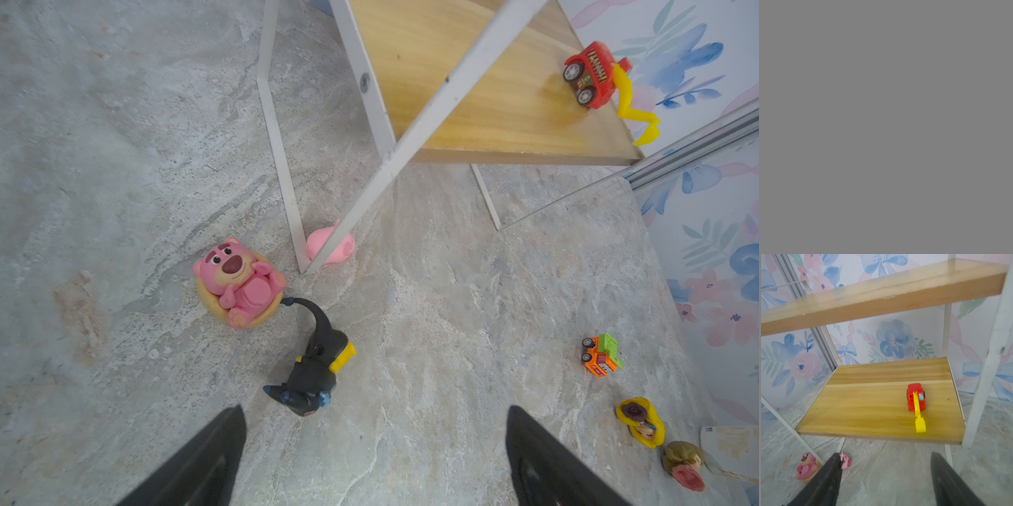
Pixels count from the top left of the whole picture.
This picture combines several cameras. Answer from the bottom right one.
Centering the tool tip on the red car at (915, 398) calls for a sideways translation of 5 cm to the right.
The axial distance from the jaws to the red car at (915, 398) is 12 cm.
